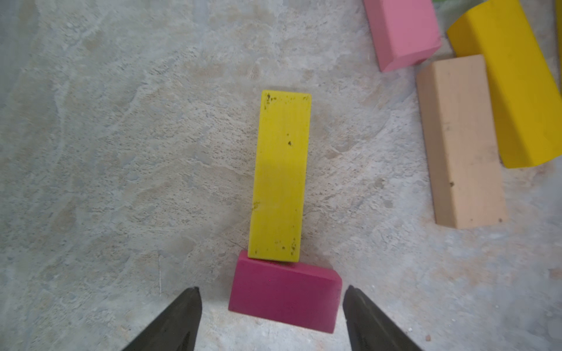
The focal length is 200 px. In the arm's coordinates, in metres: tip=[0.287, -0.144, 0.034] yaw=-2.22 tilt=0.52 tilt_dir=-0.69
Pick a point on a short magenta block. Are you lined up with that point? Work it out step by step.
Short magenta block: at (287, 293)
Going straight down, the gripper lands at: (273, 290)
Gap right in the picture ≈ 0.007 m
Gap up in the picture ≈ -0.001 m
Picture right, in the arm's axes = (cos(yaw), sin(yaw)) = (cos(-2.22), sin(-2.22)) = (-0.605, -0.797)
Picture up, in the arm's axes = (-sin(yaw), cos(yaw)) = (0.797, -0.605)
Move = gap right · picture right + gap up · picture up = 0.007 · (-0.605, -0.797) + (-0.001) · (0.797, -0.605) = (-0.005, -0.005) m
Target = tip + move = (0.287, -0.144) + (-0.005, -0.005) = (0.282, -0.149) m
Distance to move = √((-0.005)² + (-0.005)²) = 0.007 m
Lined up (within 0.02 m)? 0.007 < 0.02, so yes
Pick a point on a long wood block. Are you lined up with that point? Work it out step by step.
Long wood block: at (453, 93)
Going straight down, the gripper lands at: (273, 290)
Gap right in the picture ≈ 0.100 m
Gap up in the picture ≈ 0.097 m
Picture right, in the arm's axes = (cos(yaw), sin(yaw)) = (cos(-2.22), sin(-2.22)) = (-0.605, -0.797)
Picture up, in the arm's axes = (-sin(yaw), cos(yaw)) = (0.797, -0.605)
Move = gap right · picture right + gap up · picture up = 0.100 · (-0.605, -0.797) + 0.097 · (0.797, -0.605) = (0.017, -0.138) m
Target = tip + move = (0.287, -0.144) + (0.017, -0.138) = (0.304, -0.282) m
Distance to move = √(0.017² + (-0.138)²) = 0.139 m
Lined up (within 0.02 m)? 0.139 ≥ 0.02, so no
